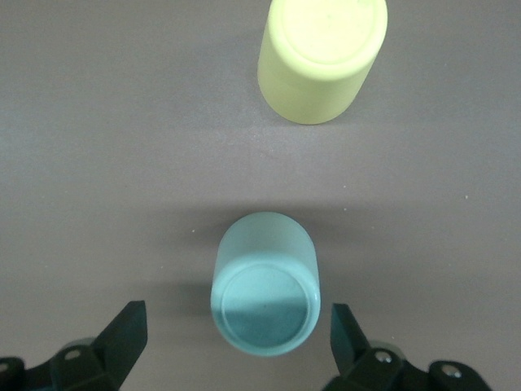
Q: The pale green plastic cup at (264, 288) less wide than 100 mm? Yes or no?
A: Yes
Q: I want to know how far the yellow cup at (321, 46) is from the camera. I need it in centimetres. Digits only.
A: 14.7
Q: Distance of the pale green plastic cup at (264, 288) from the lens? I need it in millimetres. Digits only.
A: 156
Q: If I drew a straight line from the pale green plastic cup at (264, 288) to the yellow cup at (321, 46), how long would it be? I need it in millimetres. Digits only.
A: 119
